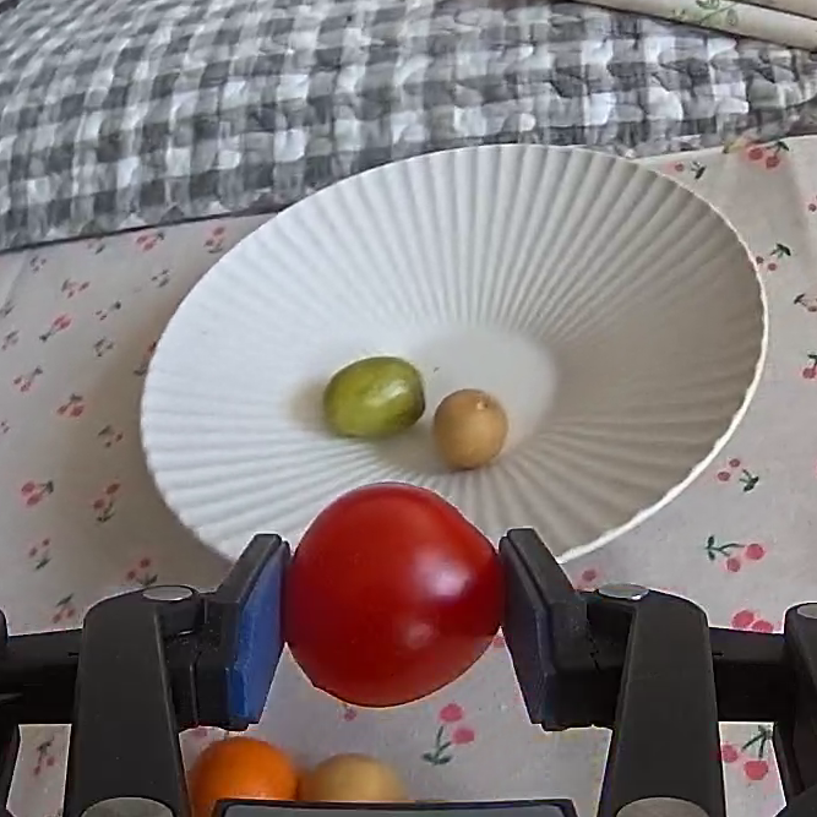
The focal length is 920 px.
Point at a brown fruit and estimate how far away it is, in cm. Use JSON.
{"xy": [470, 428], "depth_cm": 28.8}
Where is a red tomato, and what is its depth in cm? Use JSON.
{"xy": [393, 591], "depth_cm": 12.1}
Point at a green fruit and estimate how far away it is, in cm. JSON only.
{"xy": [372, 395], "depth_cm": 30.7}
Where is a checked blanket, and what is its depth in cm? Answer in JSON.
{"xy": [176, 76], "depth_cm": 48.1}
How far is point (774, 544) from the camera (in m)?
0.253
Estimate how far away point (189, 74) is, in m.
0.478
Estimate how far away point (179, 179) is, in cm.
45.9
